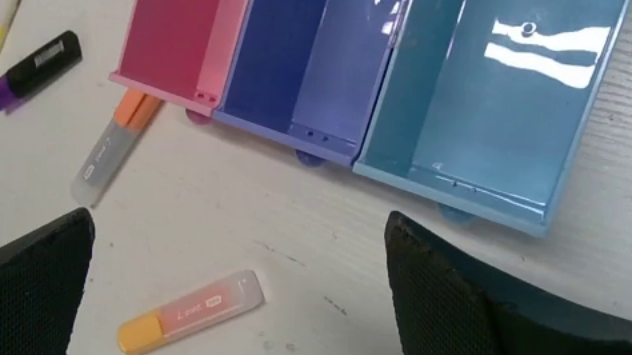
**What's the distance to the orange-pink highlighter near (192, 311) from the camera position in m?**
The orange-pink highlighter near (192, 311) sits about 0.330 m away.

